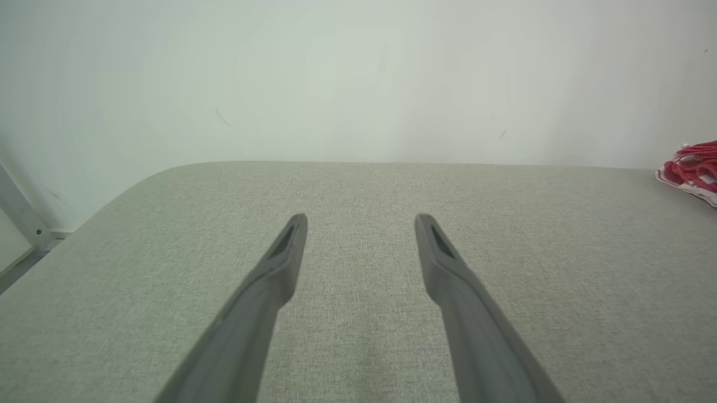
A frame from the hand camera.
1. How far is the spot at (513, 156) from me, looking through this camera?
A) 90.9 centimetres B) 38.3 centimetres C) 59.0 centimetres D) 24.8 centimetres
C) 59.0 centimetres
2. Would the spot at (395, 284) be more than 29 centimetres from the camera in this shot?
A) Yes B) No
B) No
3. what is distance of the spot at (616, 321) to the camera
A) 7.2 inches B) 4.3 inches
A) 7.2 inches
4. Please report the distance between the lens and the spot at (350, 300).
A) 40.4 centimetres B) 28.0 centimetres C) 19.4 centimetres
C) 19.4 centimetres
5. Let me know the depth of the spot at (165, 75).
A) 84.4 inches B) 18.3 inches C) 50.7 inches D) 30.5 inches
B) 18.3 inches
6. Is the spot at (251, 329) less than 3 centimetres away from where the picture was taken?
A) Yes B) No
B) No
